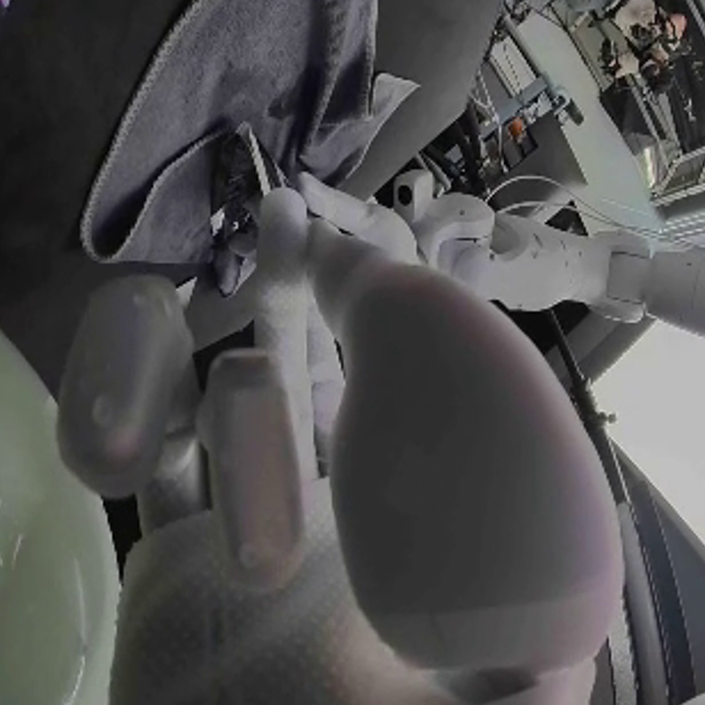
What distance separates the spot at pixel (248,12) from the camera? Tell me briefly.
Roughly 103 millimetres from the viewpoint.
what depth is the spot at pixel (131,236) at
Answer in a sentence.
Its depth is about 147 millimetres.
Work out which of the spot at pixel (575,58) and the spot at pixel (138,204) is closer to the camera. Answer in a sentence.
That's the spot at pixel (138,204).
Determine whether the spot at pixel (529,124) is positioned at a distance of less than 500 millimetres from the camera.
Nope.
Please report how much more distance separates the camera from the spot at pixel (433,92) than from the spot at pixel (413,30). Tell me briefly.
Roughly 127 millimetres farther from the camera.
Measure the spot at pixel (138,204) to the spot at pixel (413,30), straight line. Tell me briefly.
Roughly 234 millimetres in a straight line.
